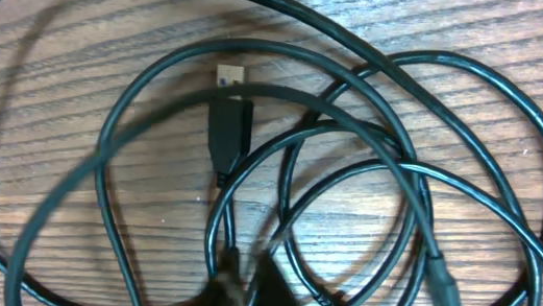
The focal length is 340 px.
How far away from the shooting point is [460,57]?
128 mm

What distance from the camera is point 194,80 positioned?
130mm

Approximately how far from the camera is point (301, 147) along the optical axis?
0.457 ft

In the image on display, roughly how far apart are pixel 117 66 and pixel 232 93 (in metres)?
0.047

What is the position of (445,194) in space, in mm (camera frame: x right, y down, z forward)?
(73, 17, 147)

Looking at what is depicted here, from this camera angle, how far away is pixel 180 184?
0.143m

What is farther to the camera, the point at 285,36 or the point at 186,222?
the point at 186,222

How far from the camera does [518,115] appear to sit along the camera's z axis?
0.451 feet

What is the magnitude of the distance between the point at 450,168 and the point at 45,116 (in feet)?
0.552

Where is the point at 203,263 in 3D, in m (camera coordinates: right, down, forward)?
(-0.031, 0.051, 0.155)

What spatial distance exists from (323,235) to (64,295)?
5.02 inches

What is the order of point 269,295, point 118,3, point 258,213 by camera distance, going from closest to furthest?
1. point 269,295
2. point 118,3
3. point 258,213

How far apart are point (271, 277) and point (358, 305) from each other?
0.097 meters

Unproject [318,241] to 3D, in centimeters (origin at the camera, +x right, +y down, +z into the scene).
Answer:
(2.0, 3.9, 15.2)

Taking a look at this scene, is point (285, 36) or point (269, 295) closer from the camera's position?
point (269, 295)

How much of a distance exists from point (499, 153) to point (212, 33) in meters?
0.124

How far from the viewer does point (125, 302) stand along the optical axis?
0.526 ft

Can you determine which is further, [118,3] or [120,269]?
[120,269]

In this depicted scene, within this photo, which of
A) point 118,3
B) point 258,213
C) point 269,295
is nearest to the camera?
point 269,295

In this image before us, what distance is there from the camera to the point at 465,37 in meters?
0.128

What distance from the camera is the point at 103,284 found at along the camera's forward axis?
0.157 metres

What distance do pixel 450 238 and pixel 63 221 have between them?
6.79 inches

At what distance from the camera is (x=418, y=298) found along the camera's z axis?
162 millimetres
